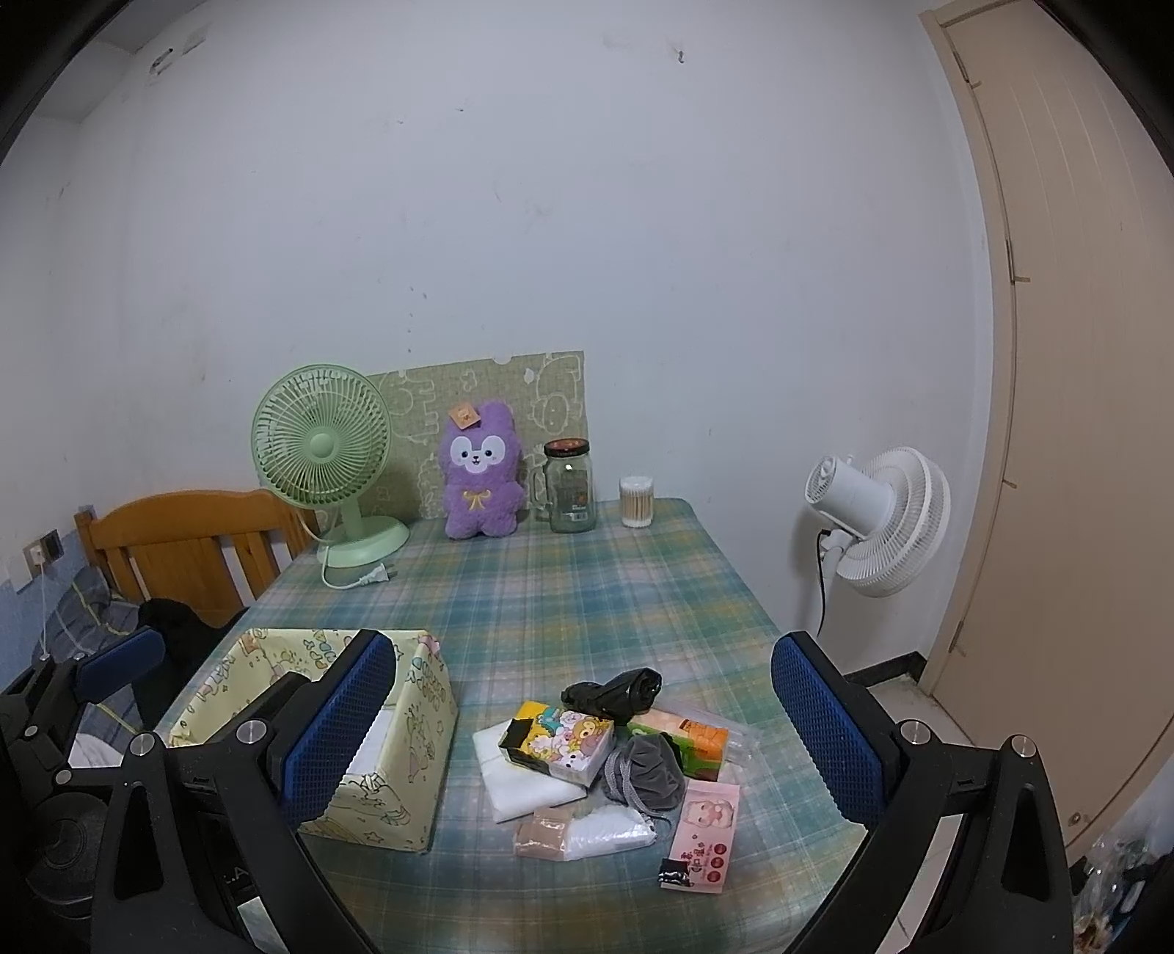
The real width of the purple plush at (x=478, y=459) is roughly 4.9 in.
From the lens, the green fan at (x=320, y=425) is about 21.5 in away.
The distance of the green fan at (x=320, y=425) from the white floor fan at (x=886, y=508) is about 36.0 in.
The white floor fan at (x=886, y=508) lies at roughly 26.4 in from the camera.
